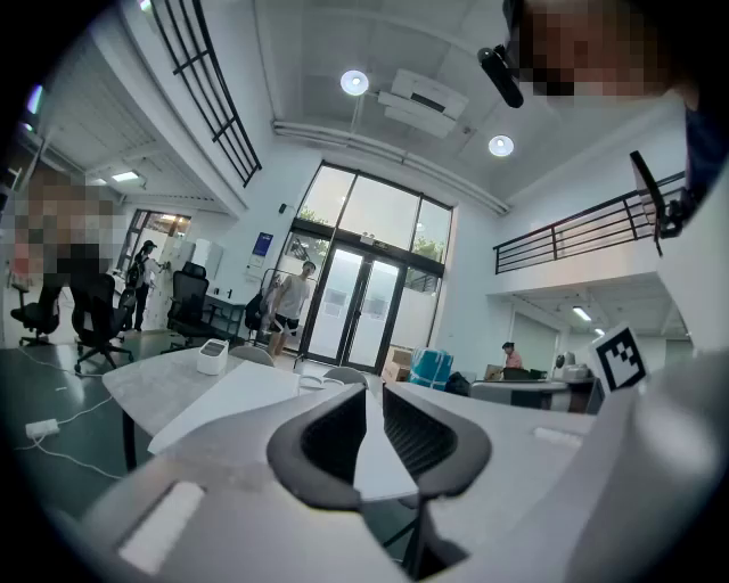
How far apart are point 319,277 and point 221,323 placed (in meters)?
2.013

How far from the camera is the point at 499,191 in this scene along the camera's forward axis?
3.377m

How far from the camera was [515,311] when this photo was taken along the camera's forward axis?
3.640 m

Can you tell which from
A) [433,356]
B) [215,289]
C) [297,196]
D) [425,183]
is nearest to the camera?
[433,356]

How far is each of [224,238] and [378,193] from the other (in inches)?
135.51

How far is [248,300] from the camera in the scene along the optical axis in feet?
9.014

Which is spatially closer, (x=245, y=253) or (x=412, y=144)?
(x=245, y=253)

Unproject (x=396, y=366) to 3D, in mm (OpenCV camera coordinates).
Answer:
(453, 1136, 2674)

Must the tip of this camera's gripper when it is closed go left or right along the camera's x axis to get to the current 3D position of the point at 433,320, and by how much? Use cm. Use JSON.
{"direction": "right", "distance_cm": 136.7}

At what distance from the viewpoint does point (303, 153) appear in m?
3.127

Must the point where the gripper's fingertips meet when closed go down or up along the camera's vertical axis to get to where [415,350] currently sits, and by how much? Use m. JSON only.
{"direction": "down", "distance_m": 0.806}

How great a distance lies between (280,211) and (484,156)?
475.8 centimetres

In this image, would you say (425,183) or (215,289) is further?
(425,183)

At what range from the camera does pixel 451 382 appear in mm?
2610

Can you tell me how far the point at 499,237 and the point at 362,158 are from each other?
150.15 inches

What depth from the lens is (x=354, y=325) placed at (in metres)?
3.293

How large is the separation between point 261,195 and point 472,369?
586.0 centimetres

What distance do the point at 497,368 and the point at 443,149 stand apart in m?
5.413

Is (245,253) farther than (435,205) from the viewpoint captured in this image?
No

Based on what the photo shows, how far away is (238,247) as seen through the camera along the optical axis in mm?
2774

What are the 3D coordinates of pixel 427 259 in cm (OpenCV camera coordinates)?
(126.4, -81.2, 356.2)

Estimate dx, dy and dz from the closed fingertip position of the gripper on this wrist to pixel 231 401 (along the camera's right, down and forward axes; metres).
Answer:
(-0.457, 0.290, 0.312)

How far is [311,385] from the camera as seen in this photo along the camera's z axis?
60.4cm

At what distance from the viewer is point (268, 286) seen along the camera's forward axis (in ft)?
9.459

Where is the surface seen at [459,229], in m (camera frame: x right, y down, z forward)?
(2.083, -1.552, 3.555)

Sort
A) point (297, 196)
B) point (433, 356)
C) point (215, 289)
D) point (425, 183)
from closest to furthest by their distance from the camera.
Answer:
point (433, 356) < point (215, 289) < point (297, 196) < point (425, 183)

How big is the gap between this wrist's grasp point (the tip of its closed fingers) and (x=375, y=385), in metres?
2.930
